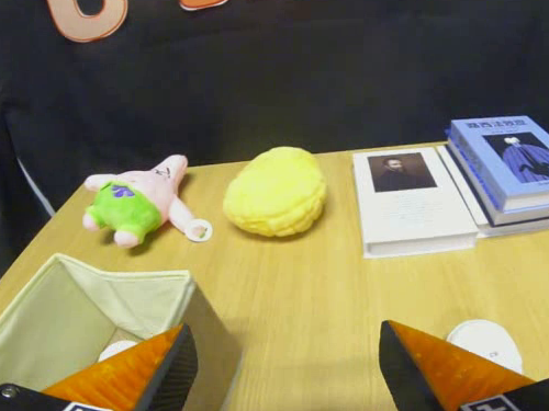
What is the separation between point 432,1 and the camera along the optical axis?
0.584m

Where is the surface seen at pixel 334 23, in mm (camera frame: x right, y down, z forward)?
(123, -433, 652)

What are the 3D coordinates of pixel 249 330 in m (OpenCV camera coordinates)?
(-0.031, 0.175, 0.414)

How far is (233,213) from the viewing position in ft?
1.731

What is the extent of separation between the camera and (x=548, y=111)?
2.236 feet

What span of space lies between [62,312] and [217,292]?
21.2 centimetres

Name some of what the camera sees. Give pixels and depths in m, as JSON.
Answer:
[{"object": "yellow bumpy plush ball", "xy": [276, 191], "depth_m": 0.505}, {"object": "white book", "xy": [410, 203], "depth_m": 0.511}, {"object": "beige fabric storage box", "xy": [89, 310], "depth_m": 0.386}, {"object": "white round disc", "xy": [485, 341], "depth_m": 0.292}]

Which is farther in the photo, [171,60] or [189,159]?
[189,159]

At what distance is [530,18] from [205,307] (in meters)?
0.900

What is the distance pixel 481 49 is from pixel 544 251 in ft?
1.739

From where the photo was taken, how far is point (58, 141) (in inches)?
36.49

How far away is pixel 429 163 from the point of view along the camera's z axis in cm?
59.1

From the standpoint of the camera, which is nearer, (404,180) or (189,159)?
(404,180)

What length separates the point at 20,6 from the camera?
0.653m

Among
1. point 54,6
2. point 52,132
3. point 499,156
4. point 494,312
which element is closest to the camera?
point 494,312

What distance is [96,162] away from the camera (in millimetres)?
960

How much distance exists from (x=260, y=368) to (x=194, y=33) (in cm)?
74.5

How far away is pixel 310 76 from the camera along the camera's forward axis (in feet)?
2.418
